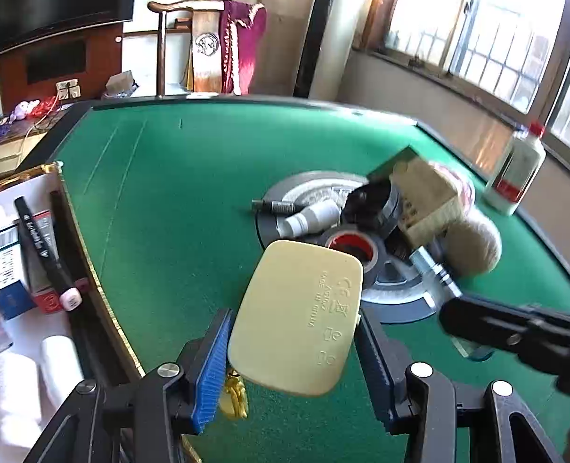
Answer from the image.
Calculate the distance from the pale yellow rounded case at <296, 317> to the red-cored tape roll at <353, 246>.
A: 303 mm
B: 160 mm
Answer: B
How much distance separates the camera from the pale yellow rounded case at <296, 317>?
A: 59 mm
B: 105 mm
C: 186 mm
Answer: B
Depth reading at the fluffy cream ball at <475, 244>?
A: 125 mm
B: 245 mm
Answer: B
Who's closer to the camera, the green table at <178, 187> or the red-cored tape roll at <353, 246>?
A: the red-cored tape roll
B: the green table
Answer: A
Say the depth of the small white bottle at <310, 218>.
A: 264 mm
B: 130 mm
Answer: A
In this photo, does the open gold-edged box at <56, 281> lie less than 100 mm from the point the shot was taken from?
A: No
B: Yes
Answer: A
